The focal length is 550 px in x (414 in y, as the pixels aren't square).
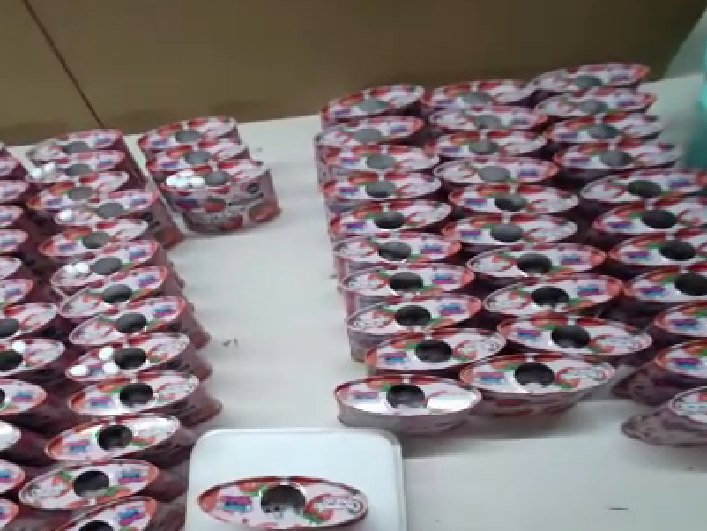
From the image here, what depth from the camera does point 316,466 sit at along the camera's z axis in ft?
1.06

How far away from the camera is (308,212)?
543 millimetres

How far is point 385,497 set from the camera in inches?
12.27

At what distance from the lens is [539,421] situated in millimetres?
381

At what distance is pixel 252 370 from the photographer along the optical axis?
0.42m

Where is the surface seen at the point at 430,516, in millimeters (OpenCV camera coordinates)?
(55, 218, 333)

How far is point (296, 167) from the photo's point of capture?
59.3 centimetres

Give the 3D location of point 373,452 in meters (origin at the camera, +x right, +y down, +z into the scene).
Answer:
(0.015, 0.157, 0.335)

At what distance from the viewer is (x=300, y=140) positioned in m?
0.62

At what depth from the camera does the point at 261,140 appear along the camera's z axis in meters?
0.62

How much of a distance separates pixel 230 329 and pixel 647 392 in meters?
0.31

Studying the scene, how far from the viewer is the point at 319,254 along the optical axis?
1.654 feet

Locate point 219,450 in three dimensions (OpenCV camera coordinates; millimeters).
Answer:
(-89, 158, 333)
